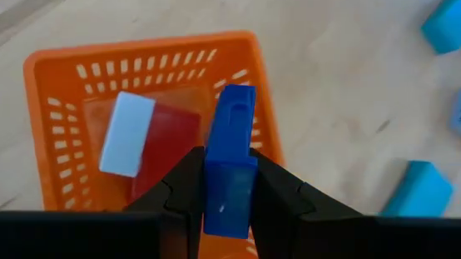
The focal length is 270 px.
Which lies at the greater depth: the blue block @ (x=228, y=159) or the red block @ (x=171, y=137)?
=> The red block
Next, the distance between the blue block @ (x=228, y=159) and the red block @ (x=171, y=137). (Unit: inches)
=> Approx. 3.1 inches
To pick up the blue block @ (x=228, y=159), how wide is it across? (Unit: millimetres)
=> Approx. 16 millimetres
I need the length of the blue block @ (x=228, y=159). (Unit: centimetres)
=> Approx. 5.1 centimetres
